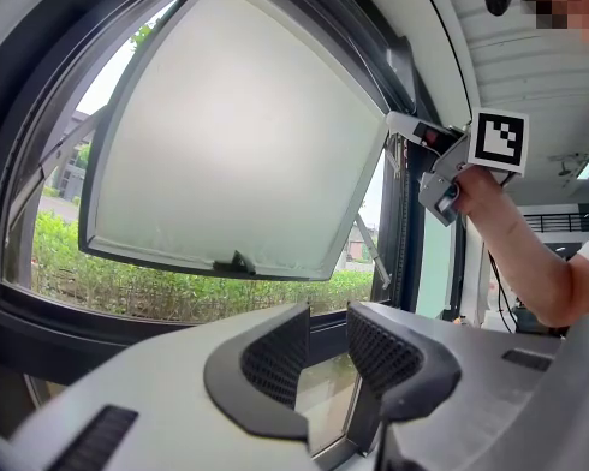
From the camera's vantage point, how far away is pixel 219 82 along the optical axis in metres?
0.352

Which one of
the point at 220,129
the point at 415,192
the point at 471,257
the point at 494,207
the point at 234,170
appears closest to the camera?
the point at 494,207

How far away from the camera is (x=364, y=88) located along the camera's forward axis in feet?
1.660

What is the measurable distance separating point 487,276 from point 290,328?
3193mm

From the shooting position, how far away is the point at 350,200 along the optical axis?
71.6 centimetres

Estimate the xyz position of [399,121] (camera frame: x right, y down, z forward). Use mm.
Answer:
(142, -158, 196)

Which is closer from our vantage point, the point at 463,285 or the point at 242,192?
the point at 242,192

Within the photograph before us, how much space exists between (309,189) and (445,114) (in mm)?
1675

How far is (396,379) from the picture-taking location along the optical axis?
2.62 inches

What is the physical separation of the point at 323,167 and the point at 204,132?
38.6 centimetres

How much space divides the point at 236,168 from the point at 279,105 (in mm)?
220

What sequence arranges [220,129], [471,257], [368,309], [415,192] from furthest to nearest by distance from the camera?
[471,257] → [415,192] → [220,129] → [368,309]

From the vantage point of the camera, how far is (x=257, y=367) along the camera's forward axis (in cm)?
7.4

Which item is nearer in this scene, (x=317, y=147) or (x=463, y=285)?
(x=317, y=147)

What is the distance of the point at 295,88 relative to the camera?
0.440 metres

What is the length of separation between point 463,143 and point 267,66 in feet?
1.686

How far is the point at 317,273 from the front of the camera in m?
0.731

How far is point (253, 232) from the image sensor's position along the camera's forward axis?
1.833 feet

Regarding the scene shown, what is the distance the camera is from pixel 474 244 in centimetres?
195.4

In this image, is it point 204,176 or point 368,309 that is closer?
point 368,309

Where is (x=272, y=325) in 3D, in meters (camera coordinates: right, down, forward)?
(-0.012, 0.044, 0.088)

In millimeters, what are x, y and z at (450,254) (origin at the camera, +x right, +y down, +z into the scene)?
(1653, 243, 1527)

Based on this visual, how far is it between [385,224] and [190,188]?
2.062 ft
